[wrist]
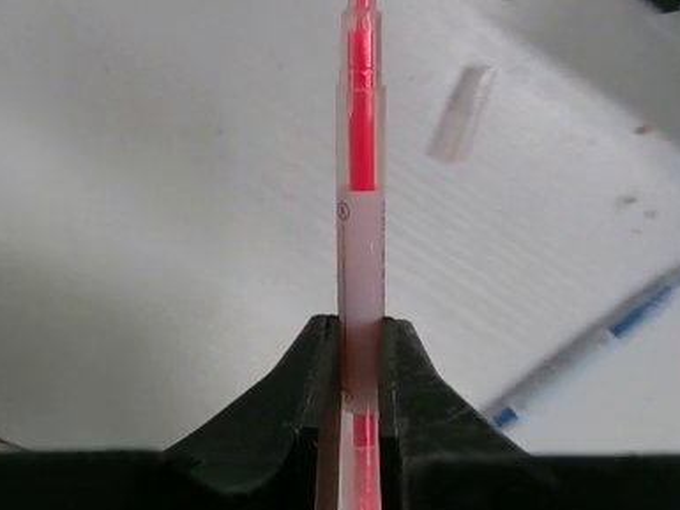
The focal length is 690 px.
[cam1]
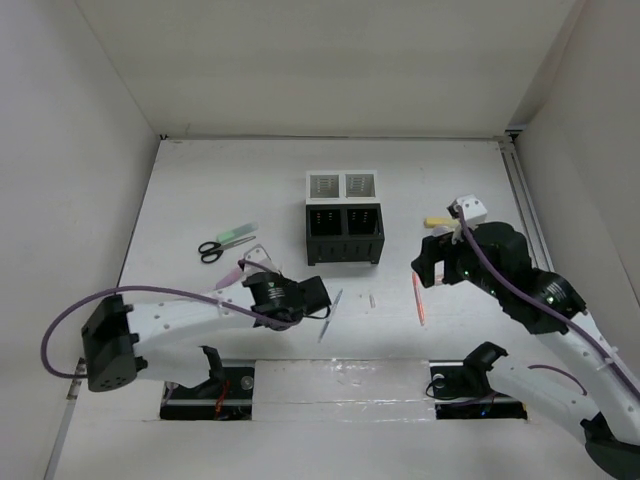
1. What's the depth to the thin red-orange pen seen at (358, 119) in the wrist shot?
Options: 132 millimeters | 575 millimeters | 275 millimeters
132 millimeters
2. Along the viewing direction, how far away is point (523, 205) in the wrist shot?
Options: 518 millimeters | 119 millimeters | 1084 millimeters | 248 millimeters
248 millimeters
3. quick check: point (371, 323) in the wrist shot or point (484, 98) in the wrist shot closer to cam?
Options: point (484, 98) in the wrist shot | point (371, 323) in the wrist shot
point (371, 323) in the wrist shot
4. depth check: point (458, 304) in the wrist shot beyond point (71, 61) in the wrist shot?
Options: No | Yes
Yes
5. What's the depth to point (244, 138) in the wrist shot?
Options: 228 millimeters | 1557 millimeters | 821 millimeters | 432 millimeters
228 millimeters
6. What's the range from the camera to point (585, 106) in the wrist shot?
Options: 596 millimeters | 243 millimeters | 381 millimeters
243 millimeters
